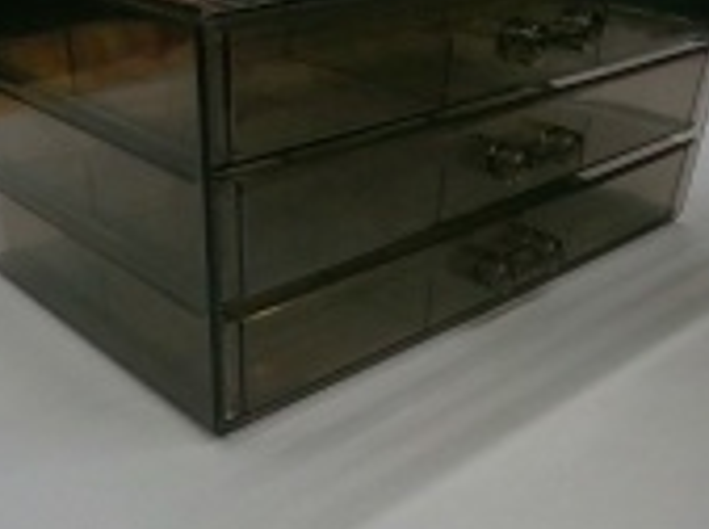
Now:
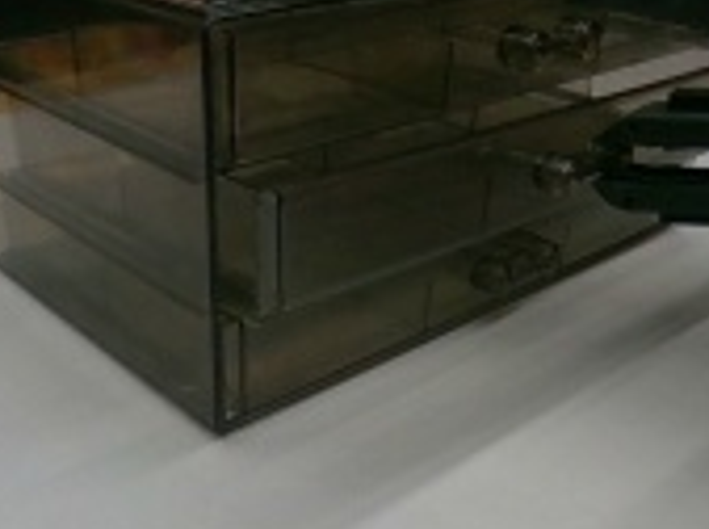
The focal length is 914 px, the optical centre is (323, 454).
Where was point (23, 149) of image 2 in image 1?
[19, 149]
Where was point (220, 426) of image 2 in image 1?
[220, 426]
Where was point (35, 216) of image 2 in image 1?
[33, 216]
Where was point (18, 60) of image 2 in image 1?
[14, 61]
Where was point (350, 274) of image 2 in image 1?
[350, 273]
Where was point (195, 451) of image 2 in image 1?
[194, 451]
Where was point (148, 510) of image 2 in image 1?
[148, 512]
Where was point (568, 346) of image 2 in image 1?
[572, 342]
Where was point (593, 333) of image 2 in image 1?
[597, 329]
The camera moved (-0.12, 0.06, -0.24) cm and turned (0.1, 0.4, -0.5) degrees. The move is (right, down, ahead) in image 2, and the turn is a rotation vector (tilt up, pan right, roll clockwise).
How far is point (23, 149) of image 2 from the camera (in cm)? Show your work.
In image 1: (19, 149)
Lens distortion: small
With the camera's turn undone = (19, 149) rotated by (-0.1, -0.4, 0.5) degrees = (15, 147)
Disparity in x = 15 − 23 = -8 px, too small to triangulate
Depth by eye ≈ 26.4 cm
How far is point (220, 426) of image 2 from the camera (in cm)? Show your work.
In image 1: (220, 426)
Lens distortion: small
With the camera's turn undone = (220, 426) rotated by (-0.1, -0.4, 0.5) degrees = (214, 427)
Disparity in x = 214 − 220 = -6 px, too small to triangulate
Depth by eye ≈ 24.2 cm
